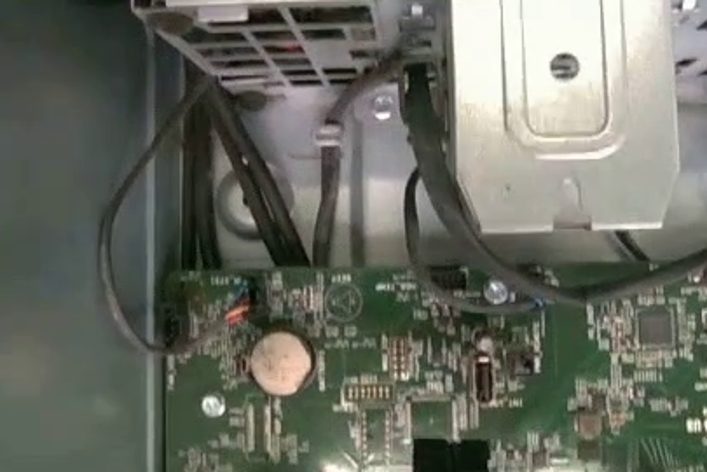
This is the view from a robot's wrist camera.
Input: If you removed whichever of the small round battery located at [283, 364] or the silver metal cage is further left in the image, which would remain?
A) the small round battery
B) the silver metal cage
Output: B) the silver metal cage
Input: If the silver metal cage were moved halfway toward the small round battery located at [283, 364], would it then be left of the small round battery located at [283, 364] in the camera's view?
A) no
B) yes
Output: A) no
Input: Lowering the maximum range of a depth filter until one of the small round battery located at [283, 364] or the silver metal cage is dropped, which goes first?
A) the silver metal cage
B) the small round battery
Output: B) the small round battery
